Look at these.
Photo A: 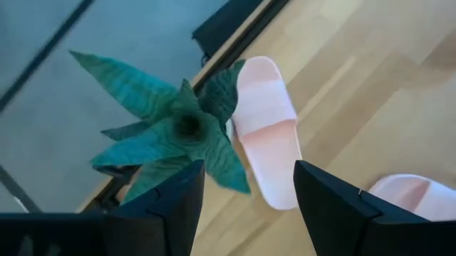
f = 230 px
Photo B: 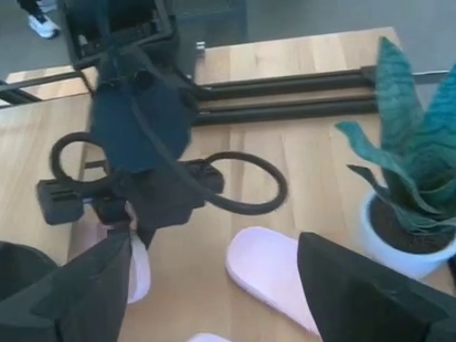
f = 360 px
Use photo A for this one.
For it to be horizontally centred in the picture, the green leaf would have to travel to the right.
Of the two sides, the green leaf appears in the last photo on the right.
